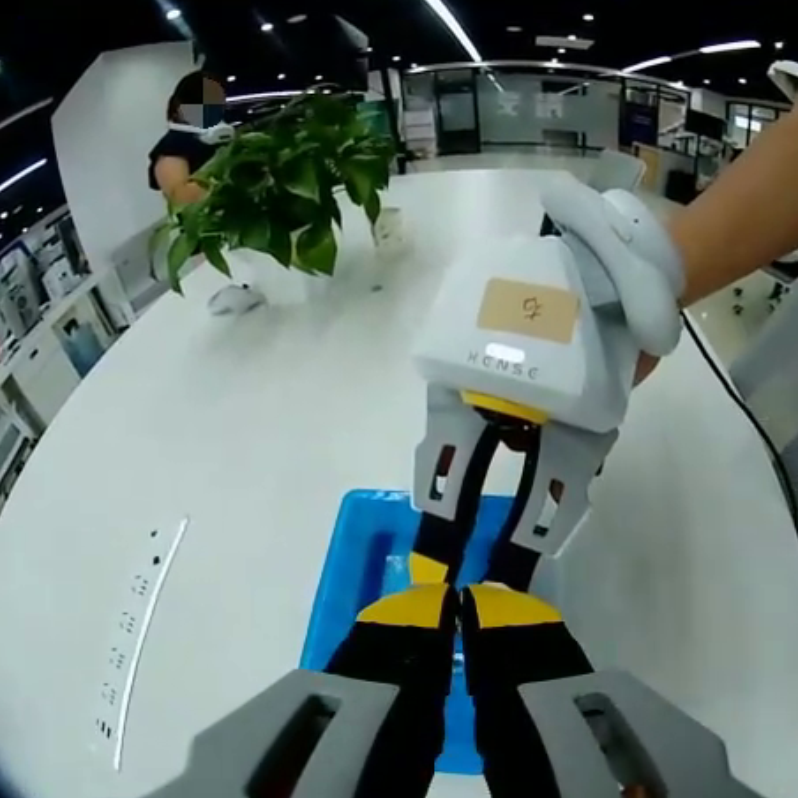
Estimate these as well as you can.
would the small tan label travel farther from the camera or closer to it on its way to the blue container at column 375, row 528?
farther
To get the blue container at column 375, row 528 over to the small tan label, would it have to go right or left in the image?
right
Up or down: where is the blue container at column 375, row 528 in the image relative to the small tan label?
down
